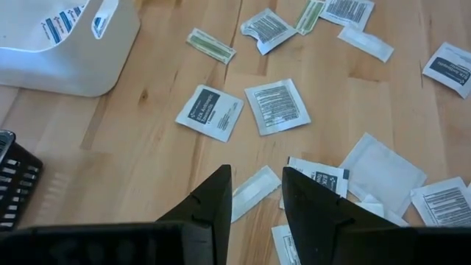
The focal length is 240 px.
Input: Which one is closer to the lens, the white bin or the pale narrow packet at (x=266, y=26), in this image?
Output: the white bin
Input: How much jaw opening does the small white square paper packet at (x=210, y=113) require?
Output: around 0.055 m
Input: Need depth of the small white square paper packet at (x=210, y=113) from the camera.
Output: around 0.243 m
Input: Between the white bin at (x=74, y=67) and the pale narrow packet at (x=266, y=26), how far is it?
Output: around 0.204 m
